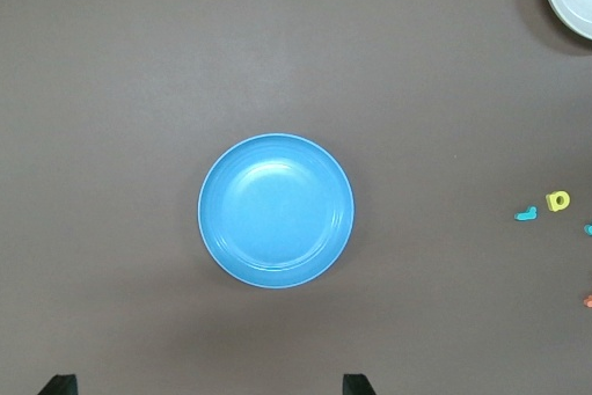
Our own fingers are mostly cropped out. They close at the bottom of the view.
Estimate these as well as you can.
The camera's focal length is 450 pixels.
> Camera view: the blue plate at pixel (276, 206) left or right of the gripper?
right
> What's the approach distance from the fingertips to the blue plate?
approx. 16.8 inches
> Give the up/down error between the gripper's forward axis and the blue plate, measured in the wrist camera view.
1.4 inches up
